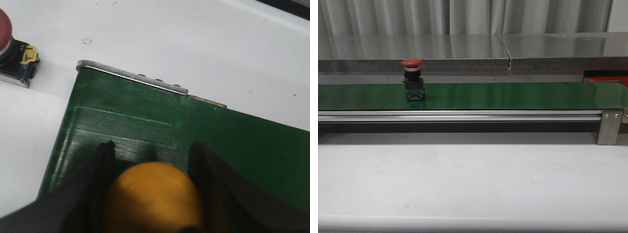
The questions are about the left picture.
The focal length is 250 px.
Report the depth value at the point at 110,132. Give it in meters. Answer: Approximately 0.169 meters.
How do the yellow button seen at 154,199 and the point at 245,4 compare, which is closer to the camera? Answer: The yellow button seen at 154,199.
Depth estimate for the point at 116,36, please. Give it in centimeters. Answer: Approximately 25.6 centimeters.
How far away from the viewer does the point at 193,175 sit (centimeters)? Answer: Approximately 12.5 centimeters.
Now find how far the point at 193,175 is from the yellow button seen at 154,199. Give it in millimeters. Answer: Approximately 32 millimeters.
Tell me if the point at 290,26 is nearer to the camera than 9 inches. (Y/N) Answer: N.
